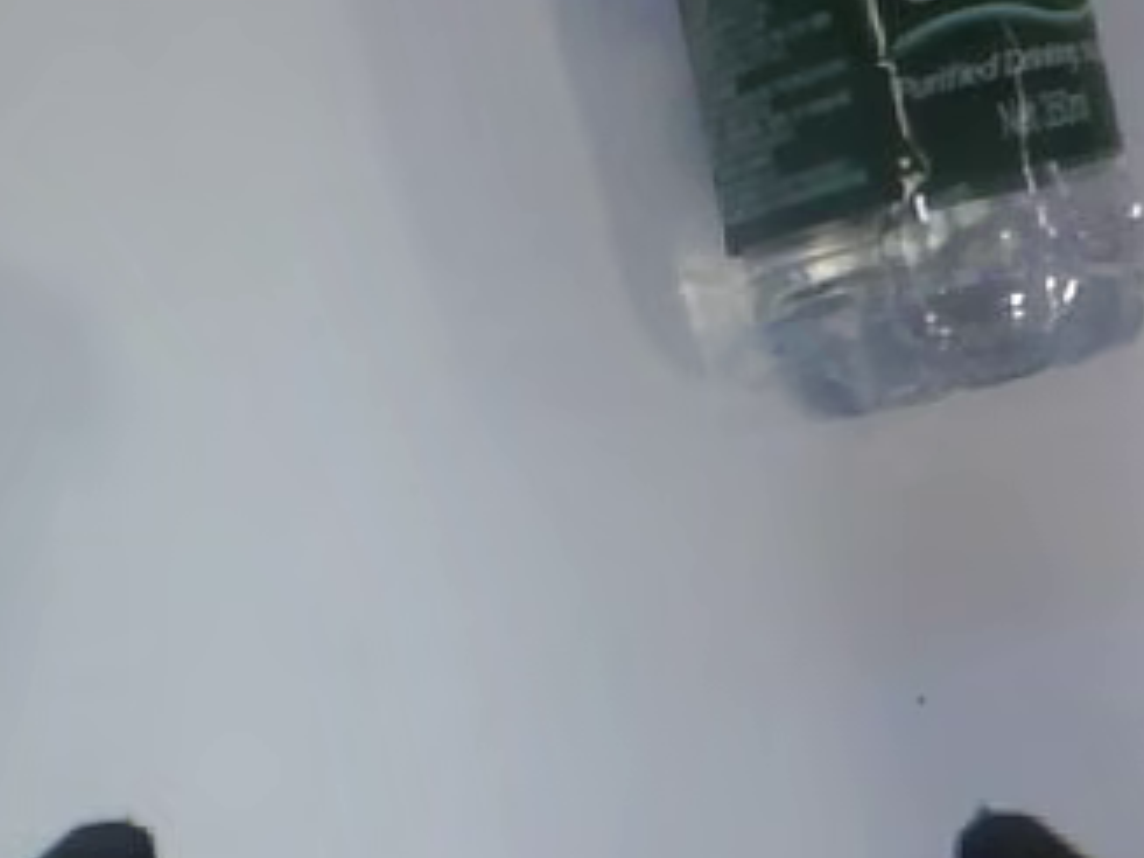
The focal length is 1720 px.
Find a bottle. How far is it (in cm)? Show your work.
Location: (932, 215)
Edges: (694, 67), (1093, 19)
Size in pixels = sqrt((1093 - 694)^2 + (67 - 19)^2) = 402 px
True size: about 5.8 cm
Depth = focal length * true size / size in pixels = 1720 * 5.8 / 402 = 24.8 cm
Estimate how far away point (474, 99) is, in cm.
29.9
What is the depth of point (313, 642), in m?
0.306
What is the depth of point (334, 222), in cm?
30.1
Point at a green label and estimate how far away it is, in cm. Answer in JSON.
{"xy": [886, 5], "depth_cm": 24.1}
